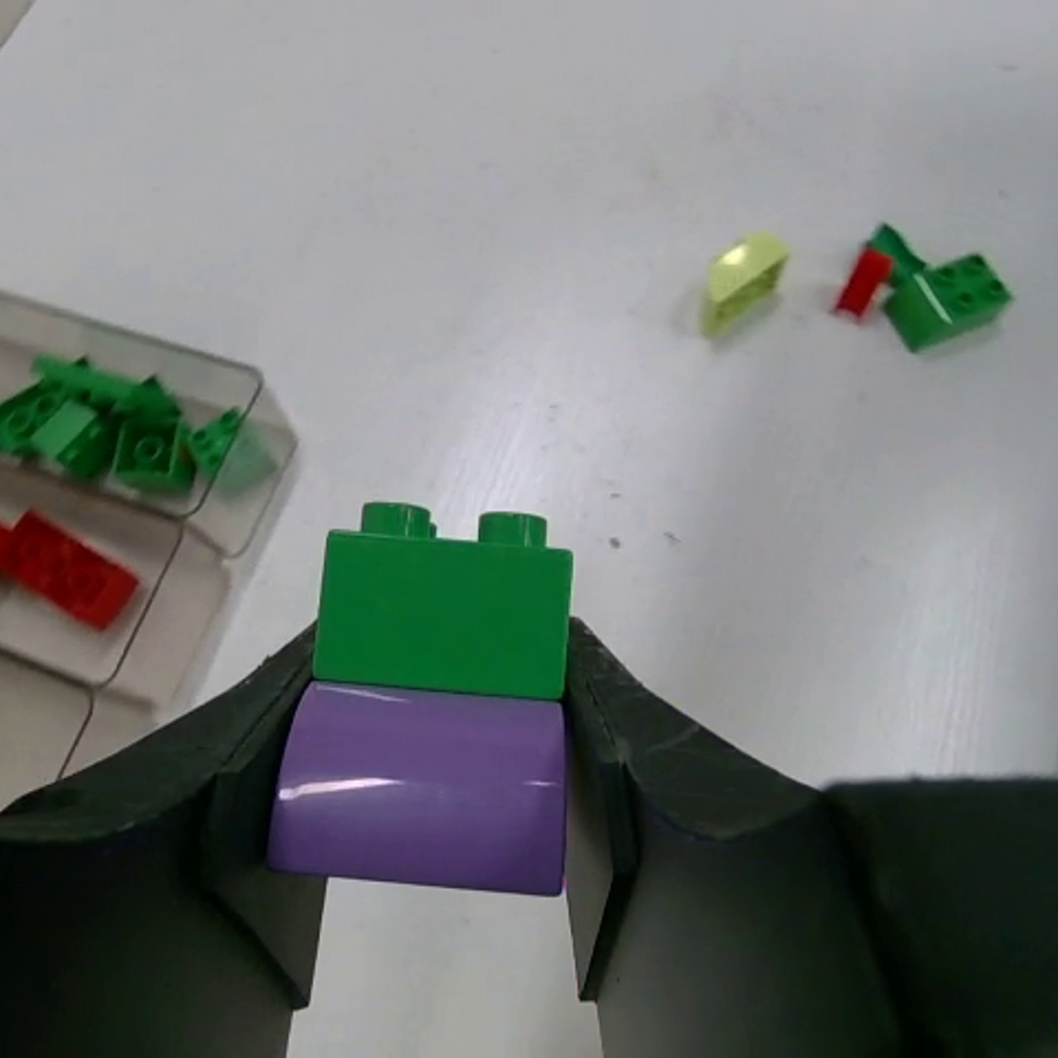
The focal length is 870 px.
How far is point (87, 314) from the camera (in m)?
0.49
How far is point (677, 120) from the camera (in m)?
0.49
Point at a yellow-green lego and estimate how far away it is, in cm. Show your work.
Location: (746, 274)
Opposite edges: (702, 309), (782, 243)
Apparent span = √((782 - 702)² + (309 - 243)²) = 104 px
Real span ≈ 5.1 cm
Distance = focal length × real span / apparent span = 870 × 5.1 / 104 = 42.7 cm
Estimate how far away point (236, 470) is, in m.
0.42
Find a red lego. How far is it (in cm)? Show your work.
Location: (45, 560)
Opposite edges: (10, 537), (122, 607)
Apparent span = √((122 - 10)² + (607 - 537)²) = 132 px
Real span ≈ 6.7 cm
Distance = focal length × real span / apparent span = 870 × 6.7 / 132 = 44.2 cm
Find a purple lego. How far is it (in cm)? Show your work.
Location: (422, 787)
Opposite edges: (281, 775), (564, 799)
Apparent span = √((564 - 281)² + (799 - 775)²) = 284 px
Real span ≈ 3.2 cm
Distance = focal length × real span / apparent span = 870 × 3.2 / 284 = 9.8 cm
